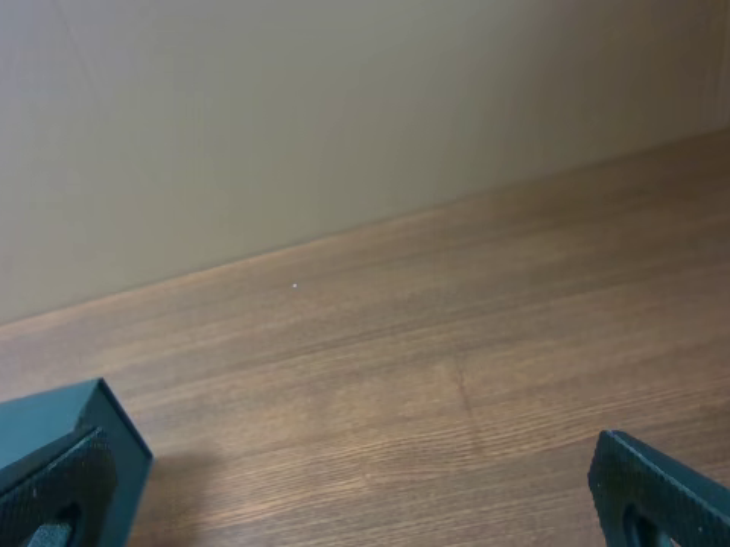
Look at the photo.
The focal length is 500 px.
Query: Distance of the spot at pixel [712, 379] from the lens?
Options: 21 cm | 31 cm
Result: 31 cm
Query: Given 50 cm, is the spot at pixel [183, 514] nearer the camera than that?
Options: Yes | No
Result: Yes
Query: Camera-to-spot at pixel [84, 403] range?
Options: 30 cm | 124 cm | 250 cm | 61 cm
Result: 30 cm
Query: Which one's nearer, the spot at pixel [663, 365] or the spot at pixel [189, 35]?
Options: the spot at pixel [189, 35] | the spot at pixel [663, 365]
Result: the spot at pixel [663, 365]
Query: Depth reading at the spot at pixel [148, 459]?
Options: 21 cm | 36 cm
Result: 36 cm
